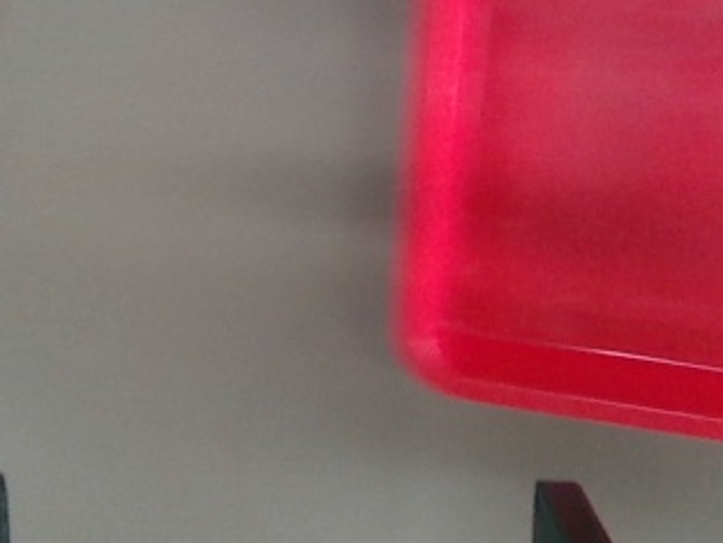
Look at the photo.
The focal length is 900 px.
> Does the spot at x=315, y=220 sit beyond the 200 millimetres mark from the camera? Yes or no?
Yes
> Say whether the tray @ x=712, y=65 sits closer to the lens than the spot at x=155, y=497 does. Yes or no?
Yes
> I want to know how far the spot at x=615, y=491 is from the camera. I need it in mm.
Around 527 millimetres
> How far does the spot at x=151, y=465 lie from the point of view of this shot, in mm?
Around 593 millimetres
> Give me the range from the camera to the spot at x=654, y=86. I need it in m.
Around 0.420 metres
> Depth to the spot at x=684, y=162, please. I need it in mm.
Around 433 millimetres
